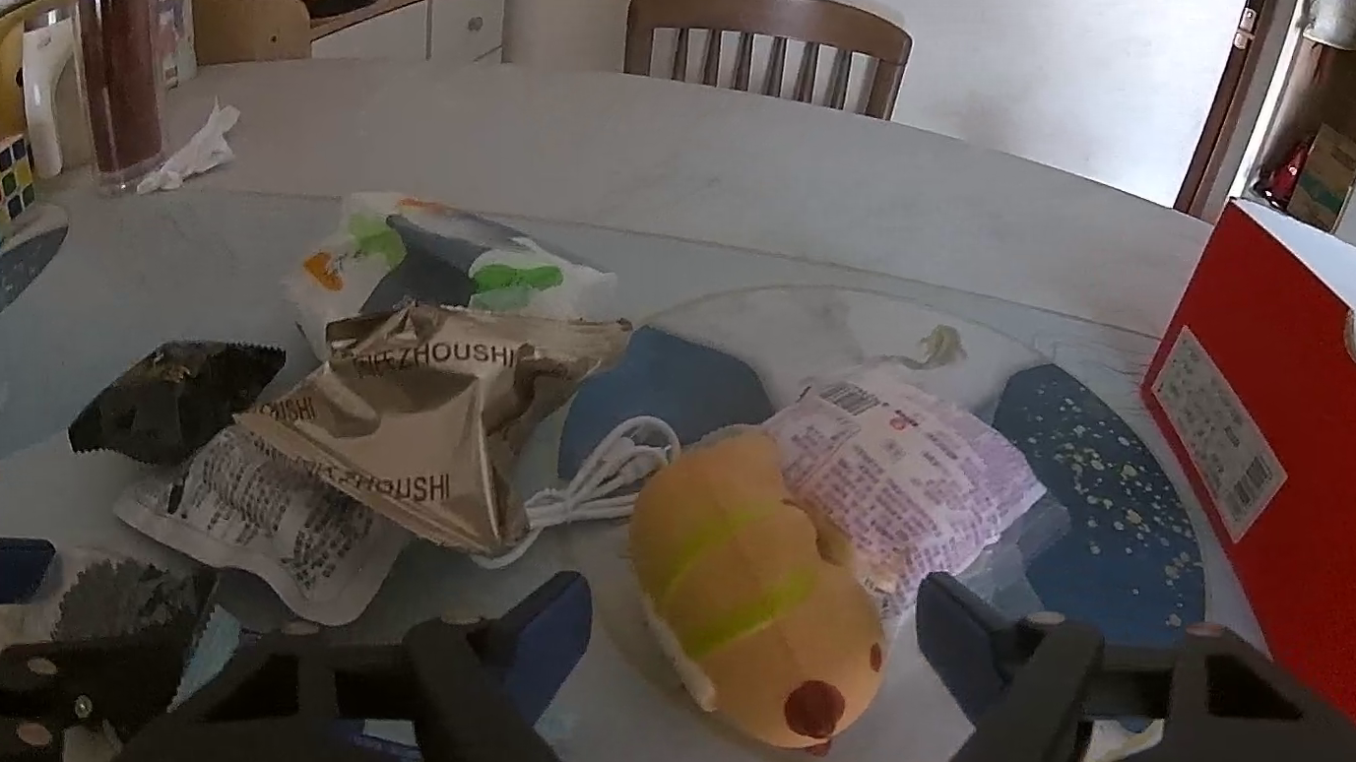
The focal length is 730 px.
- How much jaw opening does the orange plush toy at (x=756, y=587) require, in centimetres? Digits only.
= 5.0
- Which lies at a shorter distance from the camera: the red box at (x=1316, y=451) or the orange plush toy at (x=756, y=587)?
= orange plush toy
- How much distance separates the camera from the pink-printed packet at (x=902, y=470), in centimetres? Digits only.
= 19.1
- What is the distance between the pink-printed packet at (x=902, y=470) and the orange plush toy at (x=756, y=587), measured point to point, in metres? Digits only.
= 0.058
